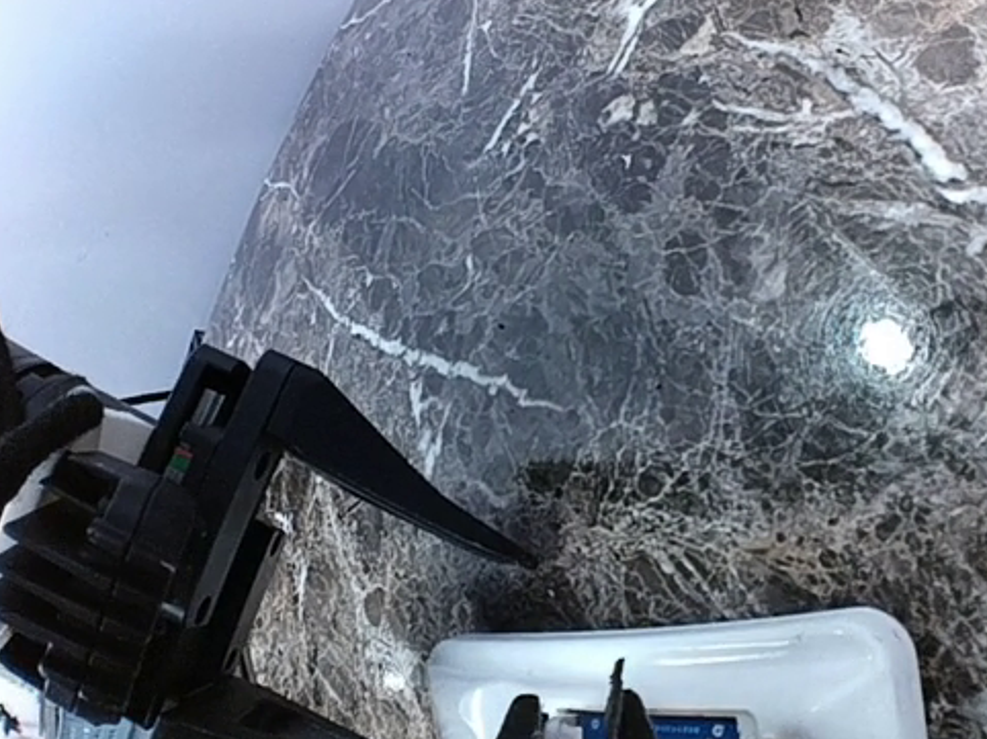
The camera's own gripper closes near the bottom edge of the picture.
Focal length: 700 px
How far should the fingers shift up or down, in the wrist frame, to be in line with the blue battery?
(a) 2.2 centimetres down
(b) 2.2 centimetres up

(a) 2.2 centimetres down

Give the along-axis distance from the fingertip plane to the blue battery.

1.2 centimetres

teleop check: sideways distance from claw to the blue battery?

2.0 centimetres right

